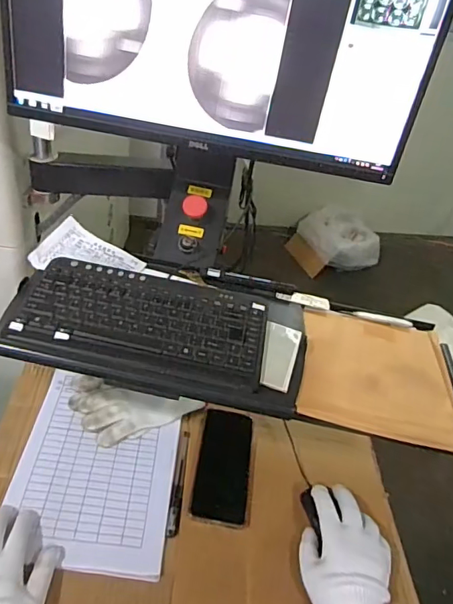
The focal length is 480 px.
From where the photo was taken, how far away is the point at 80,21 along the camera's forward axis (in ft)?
1.856

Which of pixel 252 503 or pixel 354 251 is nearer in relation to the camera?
pixel 252 503

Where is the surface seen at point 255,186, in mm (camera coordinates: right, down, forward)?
(131, -534, 2133)

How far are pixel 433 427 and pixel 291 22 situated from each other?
515 mm

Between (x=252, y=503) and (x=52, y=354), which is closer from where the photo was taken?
(x=52, y=354)

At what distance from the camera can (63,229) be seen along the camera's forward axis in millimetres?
730

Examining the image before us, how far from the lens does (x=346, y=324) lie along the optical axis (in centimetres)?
69.9

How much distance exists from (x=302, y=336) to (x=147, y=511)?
0.305 m

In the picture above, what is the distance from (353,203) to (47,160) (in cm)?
153.6

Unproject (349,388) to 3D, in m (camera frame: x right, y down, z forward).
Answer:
(0.155, 0.106, 0.623)

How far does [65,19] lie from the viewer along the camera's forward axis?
56.5 cm

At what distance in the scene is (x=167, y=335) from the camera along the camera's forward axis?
60.4 cm

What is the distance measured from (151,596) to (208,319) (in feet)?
1.065

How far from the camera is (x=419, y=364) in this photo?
2.184 ft

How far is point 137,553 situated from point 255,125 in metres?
0.563

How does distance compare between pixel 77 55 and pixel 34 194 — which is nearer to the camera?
pixel 77 55

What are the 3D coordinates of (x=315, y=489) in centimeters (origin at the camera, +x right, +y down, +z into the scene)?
(11.8, 24.7, 67.1)

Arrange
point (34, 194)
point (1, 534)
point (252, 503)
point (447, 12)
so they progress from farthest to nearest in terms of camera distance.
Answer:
1. point (34, 194)
2. point (252, 503)
3. point (1, 534)
4. point (447, 12)

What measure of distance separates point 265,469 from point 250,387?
197 millimetres

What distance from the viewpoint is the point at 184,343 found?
600 mm

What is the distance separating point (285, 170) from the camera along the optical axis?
6.852 ft

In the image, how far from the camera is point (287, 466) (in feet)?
2.357

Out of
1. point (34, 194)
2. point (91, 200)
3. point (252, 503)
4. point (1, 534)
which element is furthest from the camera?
point (91, 200)
